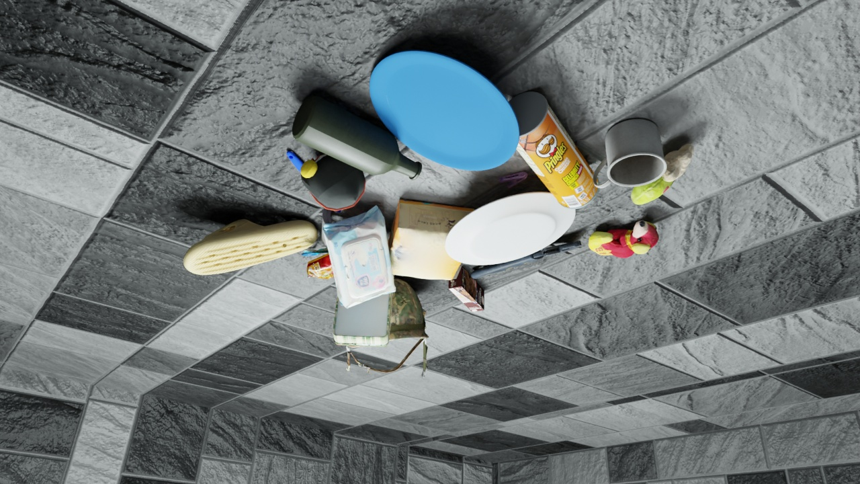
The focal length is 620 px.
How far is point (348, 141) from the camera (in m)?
0.901
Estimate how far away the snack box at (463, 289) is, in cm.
140.7
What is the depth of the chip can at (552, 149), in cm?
93.3
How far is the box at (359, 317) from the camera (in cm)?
128.4
